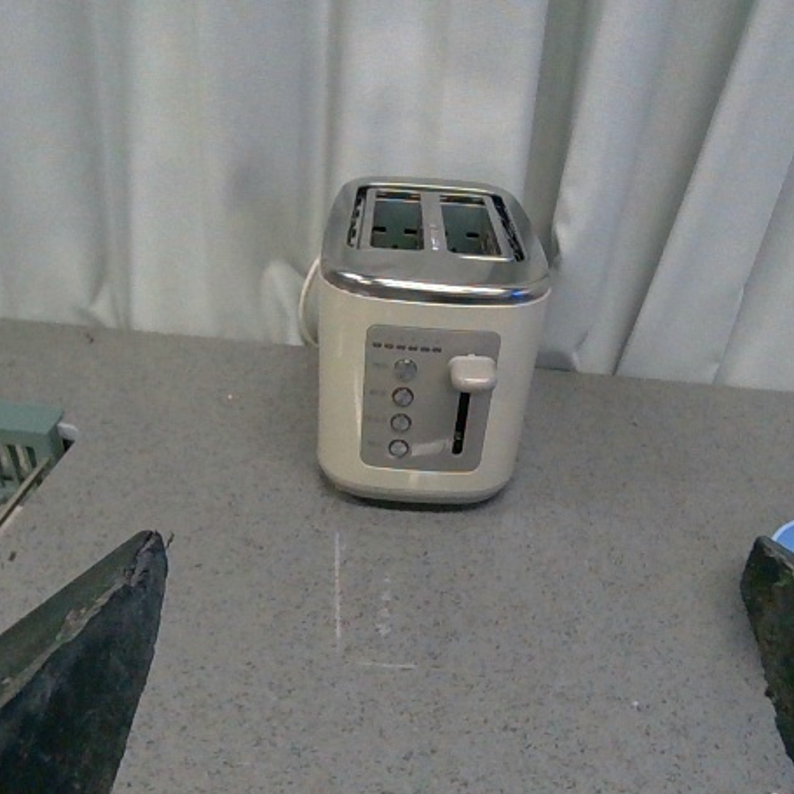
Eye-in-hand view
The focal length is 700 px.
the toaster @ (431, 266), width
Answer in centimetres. 14.3 centimetres wide.
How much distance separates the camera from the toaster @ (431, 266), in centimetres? Estimated at 43.4 centimetres.
